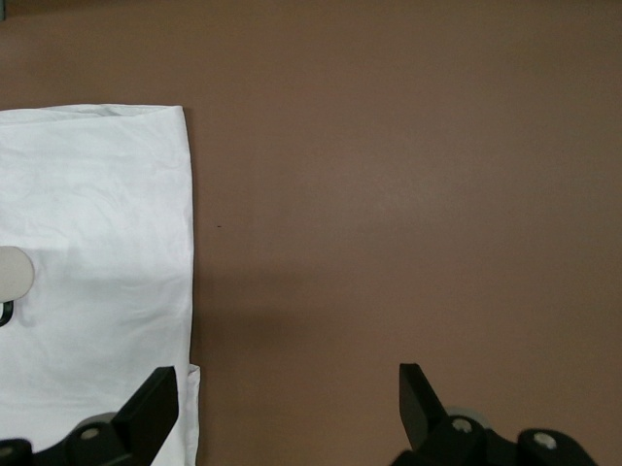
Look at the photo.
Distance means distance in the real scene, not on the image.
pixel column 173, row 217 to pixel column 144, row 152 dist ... 11.2 centimeters
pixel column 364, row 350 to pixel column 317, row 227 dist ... 20.6 centimeters
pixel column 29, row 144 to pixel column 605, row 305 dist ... 93.5 centimeters
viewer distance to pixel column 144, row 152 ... 59.1 centimeters
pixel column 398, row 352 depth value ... 58.3 centimeters
